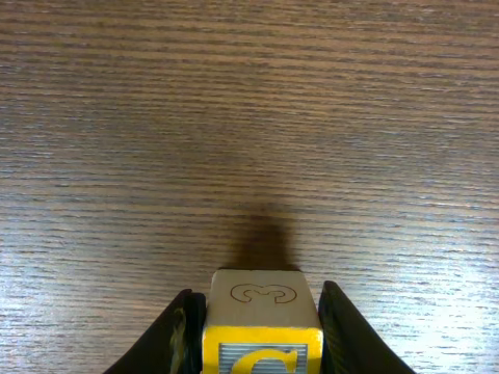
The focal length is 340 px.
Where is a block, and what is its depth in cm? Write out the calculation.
Location: (262, 328)
Edge pixels: (206, 322), (318, 322)
Span in the image = 318 − 206 = 112 px
Physical span ≈ 2.7 cm
Depth = focal length × physical span ÷ span in the image = 340 × 2.7 ÷ 112 = 8.2 cm
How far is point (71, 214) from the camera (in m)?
0.108
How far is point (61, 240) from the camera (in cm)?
10.9
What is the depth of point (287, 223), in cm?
10.8
